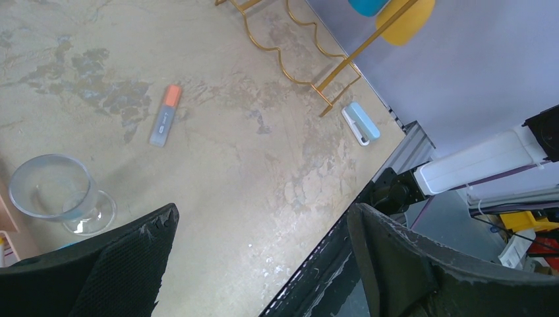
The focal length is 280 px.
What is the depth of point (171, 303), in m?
0.427
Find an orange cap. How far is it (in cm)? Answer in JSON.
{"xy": [171, 98], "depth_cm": 49.7}
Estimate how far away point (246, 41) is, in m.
0.623
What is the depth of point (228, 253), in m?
0.485
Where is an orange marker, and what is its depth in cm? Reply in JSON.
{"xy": [157, 139], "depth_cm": 47.4}
